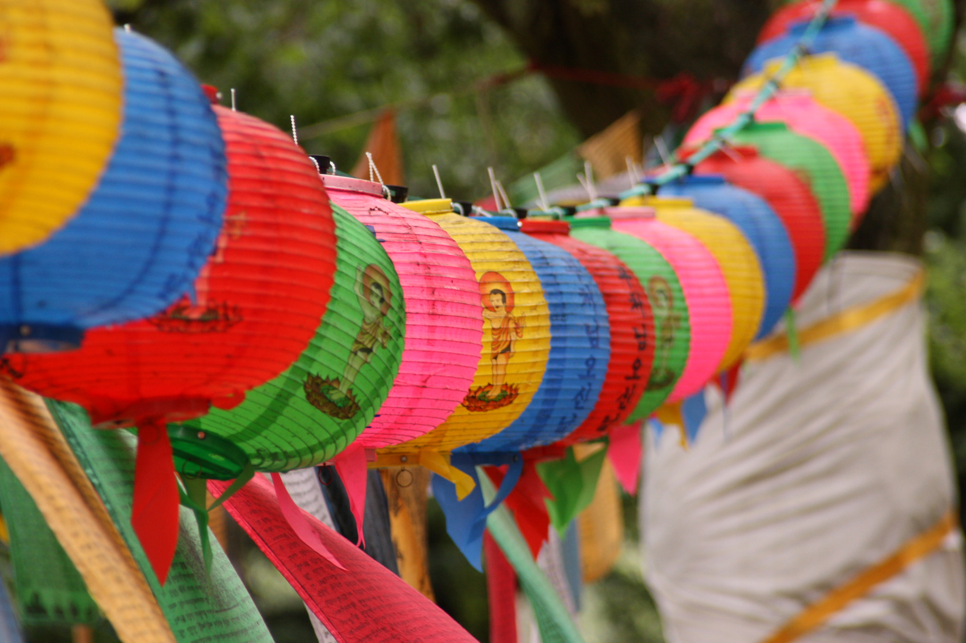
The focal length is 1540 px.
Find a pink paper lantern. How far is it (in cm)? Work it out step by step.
Pixel: (426, 314)
Opposite edges: (379, 185), (439, 424)
Size in the image = √((439 - 379)² + (424 - 185)²) = 246 px
Physical size ≈ 22.8 cm
Depth = focal length × physical size / size in the image = 1540 × 22.8 / 246 = 142.7 cm
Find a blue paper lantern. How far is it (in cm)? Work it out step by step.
Pixel: (565, 348)
Opposite edges: (550, 442), (565, 251)
Size in the image = √((565 - 550)² + (442 - 251)²) = 192 px
Physical size ≈ 19.9 cm
Depth = focal length × physical size / size in the image = 1540 × 19.9 / 192 = 159.6 cm
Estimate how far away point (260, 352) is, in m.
1.206
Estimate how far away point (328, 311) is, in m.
1.262
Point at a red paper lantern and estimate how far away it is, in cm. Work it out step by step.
Pixel: (621, 327)
Opposite edges: (565, 221), (629, 414)
Size in the image = √((629 - 565)² + (414 - 221)²) = 203 px
Physical size ≈ 22.3 cm
Depth = focal length × physical size / size in the image = 1540 × 22.3 / 203 = 169.2 cm
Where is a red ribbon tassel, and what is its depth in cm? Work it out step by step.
Pixel: (155, 497)
Opposite edges: (152, 420), (162, 582)
Size in the image = √((162 - 152)² + (582 - 420)²) = 162 px
Physical size ≈ 13.0 cm
Depth = focal length × physical size / size in the image = 1540 × 13.0 / 162 = 123.6 cm
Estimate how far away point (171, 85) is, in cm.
111.7
